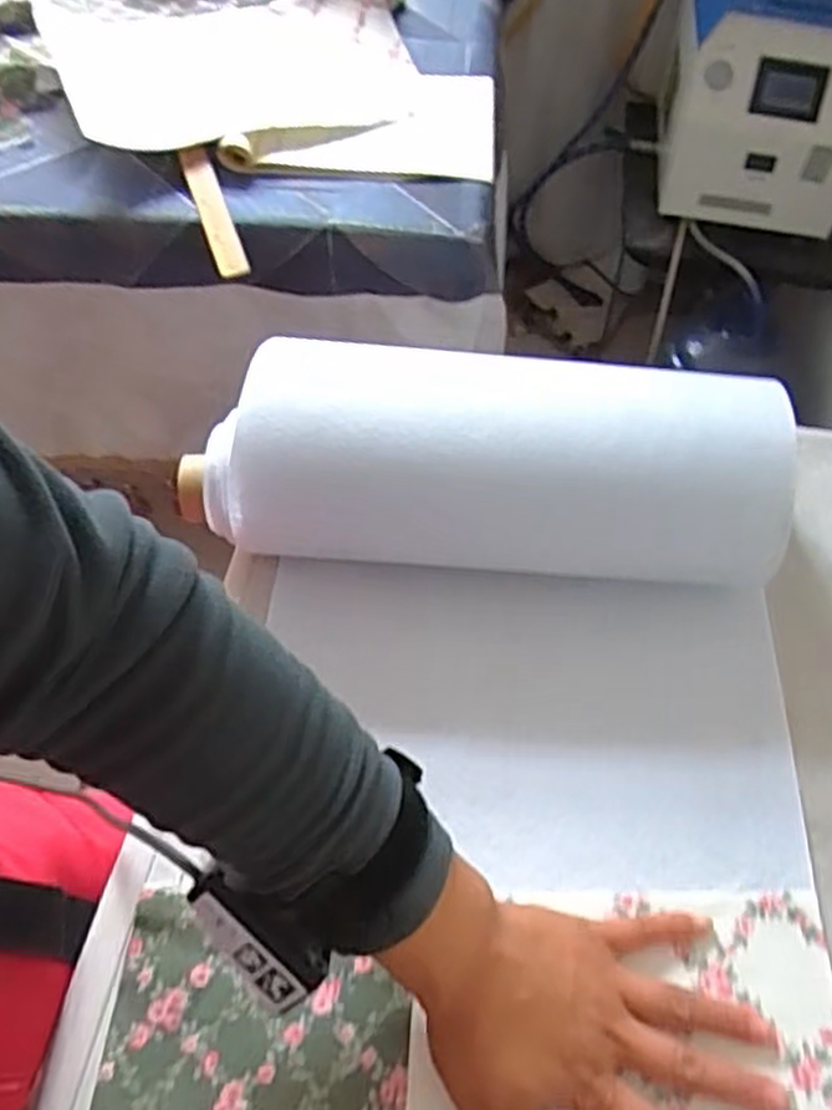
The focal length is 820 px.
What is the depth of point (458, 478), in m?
0.457
